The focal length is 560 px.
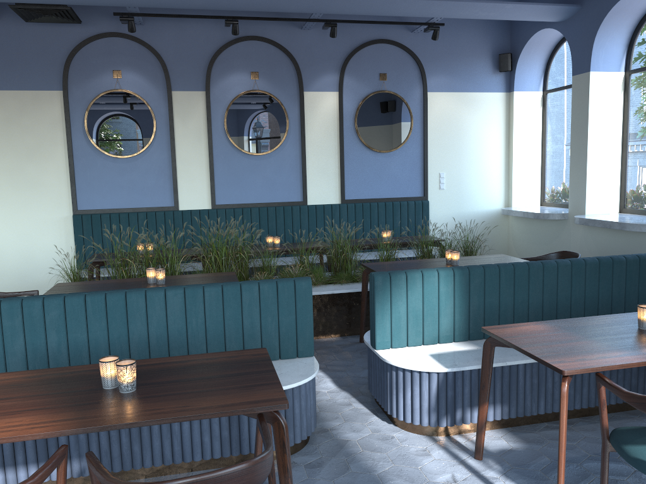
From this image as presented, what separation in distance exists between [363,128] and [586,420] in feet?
16.9

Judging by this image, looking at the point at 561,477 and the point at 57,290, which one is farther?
the point at 57,290

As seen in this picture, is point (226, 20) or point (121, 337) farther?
point (226, 20)

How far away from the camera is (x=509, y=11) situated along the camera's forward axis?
654 cm

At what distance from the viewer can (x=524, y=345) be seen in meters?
2.67

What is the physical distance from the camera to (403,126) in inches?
311

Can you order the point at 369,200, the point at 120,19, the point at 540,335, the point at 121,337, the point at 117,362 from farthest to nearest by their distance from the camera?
1. the point at 369,200
2. the point at 120,19
3. the point at 121,337
4. the point at 540,335
5. the point at 117,362

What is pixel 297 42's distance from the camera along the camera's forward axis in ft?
24.4

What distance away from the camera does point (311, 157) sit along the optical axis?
7670 mm

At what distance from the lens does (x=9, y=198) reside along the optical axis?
6.90m

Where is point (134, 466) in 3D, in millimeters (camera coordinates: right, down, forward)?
(-992, 1181, 2938)

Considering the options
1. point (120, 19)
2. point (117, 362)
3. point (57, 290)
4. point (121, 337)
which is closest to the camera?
point (117, 362)

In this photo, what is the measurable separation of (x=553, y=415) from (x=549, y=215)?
410 cm

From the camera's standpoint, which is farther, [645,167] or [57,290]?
[645,167]

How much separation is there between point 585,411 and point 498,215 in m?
5.13

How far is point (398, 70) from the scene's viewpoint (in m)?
7.80

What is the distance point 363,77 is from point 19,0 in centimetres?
417

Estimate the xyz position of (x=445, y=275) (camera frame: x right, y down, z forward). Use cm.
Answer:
(80, 22, 365)

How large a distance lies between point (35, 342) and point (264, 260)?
2.68 m

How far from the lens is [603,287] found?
3.93m

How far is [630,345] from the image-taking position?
2.64 metres

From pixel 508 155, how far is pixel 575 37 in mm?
1984

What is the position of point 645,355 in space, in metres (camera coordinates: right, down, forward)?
(1.43, 0.51, 2.49)
